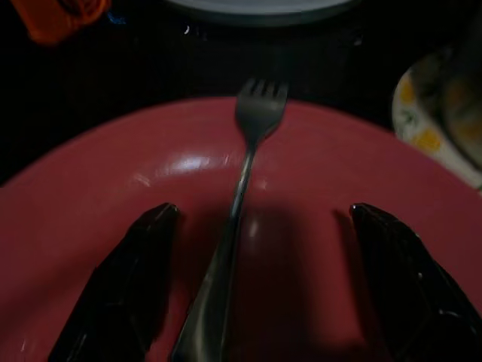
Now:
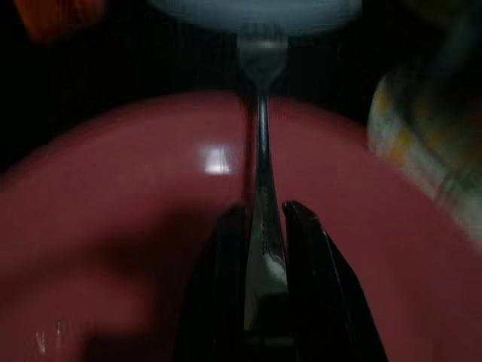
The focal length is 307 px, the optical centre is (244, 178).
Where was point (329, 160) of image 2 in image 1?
[336, 144]
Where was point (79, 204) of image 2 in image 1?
[67, 200]
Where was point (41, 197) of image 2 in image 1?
[28, 194]
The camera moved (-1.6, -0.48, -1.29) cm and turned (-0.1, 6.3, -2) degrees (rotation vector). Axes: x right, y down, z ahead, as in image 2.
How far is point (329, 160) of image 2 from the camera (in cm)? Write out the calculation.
In image 1: (336, 144)
Lens distortion: small
Without the rotation = (336, 144) rotated by (0.1, -6.3, 2) degrees = (301, 147)
Shift in x = 301 - 329 = -28 px
Pixels from centre = 301 - 244 = 57 px
Depth = (focal length * move right - pixels from centre * move ahead) / shift = (307 * (-1.6) - 57 * (-1.29)) / (-28) = (-491.2 - (-73.53)) / (-28) = -417.67 / (-28) = 14.9 cm
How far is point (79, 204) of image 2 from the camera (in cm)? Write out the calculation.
In image 1: (67, 200)
Lens distortion: small
Without the rotation = (67, 200) rotated by (0.1, -6.3, 2) degrees = (18, 194)
Shift in x = 18 - 79 = -61 px
Pixels from centre = 18 - 244 = -226 px
Depth = (focal length * move right - pixels from centre * move ahead) / shift = (307 * (-1.6) - (-226) * (-1.29)) / (-61) = (-491.2 - 291.54) / (-61) = -782.74 / (-61) = 12.8 cm
